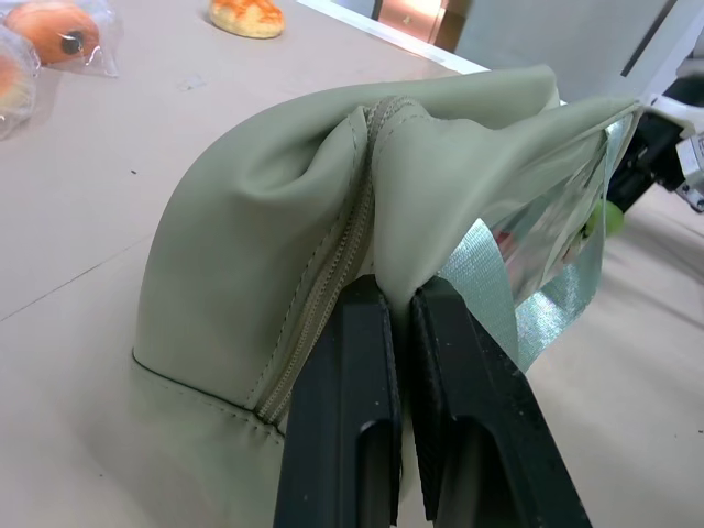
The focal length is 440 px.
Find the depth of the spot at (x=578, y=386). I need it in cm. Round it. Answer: 26 cm
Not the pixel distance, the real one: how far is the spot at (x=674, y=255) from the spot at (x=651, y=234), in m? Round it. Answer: 0.03 m
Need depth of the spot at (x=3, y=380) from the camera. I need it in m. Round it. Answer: 0.18 m
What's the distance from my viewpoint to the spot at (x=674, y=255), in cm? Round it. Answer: 42 cm
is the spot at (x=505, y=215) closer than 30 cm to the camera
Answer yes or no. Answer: Yes
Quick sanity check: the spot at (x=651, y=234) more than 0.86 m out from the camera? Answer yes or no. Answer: No
